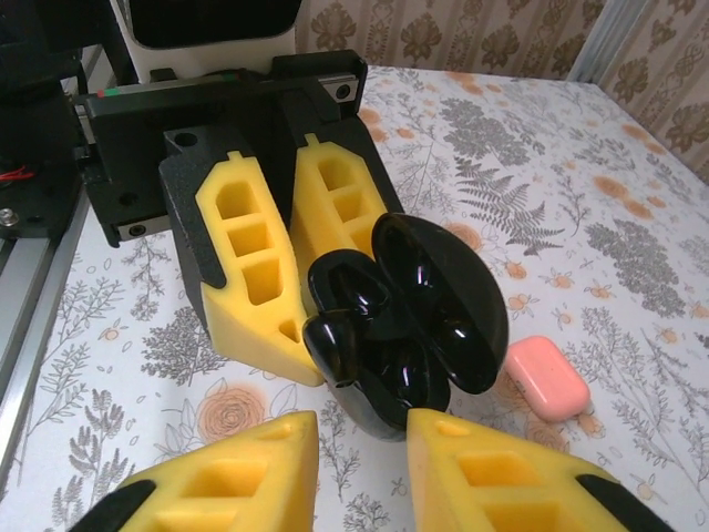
Q1. distance camera pixel (239,194)
1: 4.7 inches 2: 7.4 inches
A1. 1

Q2. From where the camera stands, is the small salmon-pink case at (545,378) or the earbud at (334,347) closer?
1: the earbud 2: the small salmon-pink case
A2. 1

Q3. dist the small salmon-pink case at (545,378) to the earbud at (334,347)?
1: 19.5 inches 2: 9.9 inches
A3. 2

Q4. What's the straight distance from pixel (221,267) over to pixel (229,425)?
1: 3.3 inches 2: 2.2 inches 3: 7.2 inches 4: 4.9 inches
A4. 3

